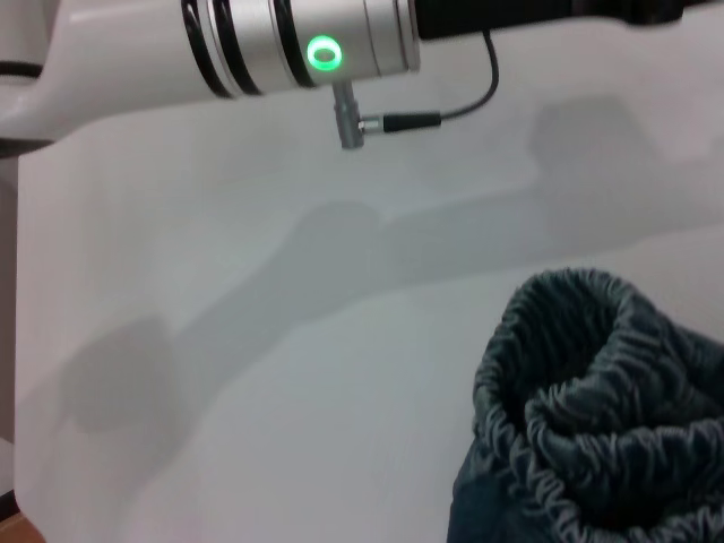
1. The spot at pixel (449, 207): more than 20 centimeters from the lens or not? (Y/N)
Y.
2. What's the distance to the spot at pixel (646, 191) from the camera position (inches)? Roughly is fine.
15 inches.
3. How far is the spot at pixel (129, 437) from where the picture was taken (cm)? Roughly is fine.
40 centimeters.
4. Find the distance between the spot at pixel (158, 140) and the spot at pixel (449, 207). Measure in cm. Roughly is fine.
28 centimeters.
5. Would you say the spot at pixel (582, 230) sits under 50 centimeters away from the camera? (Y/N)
Y.
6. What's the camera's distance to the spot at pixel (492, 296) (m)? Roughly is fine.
0.37 meters.
